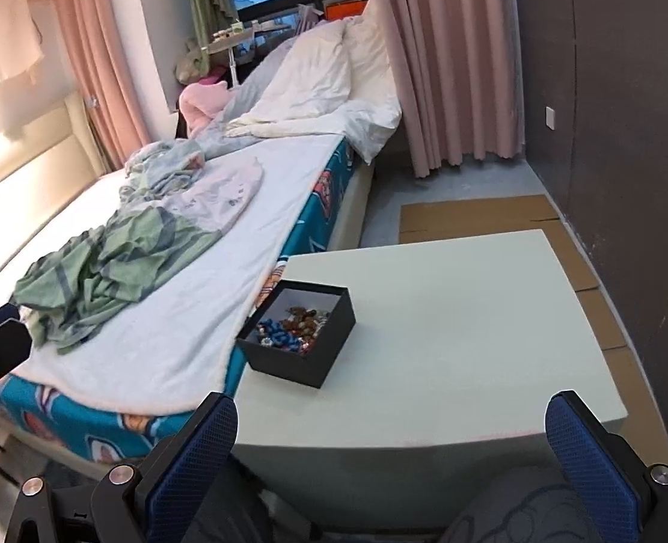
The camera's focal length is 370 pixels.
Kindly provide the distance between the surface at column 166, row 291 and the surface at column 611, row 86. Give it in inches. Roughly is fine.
That's roughly 48 inches.
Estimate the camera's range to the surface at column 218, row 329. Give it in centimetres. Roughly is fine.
It's roughly 55 centimetres from the lens.
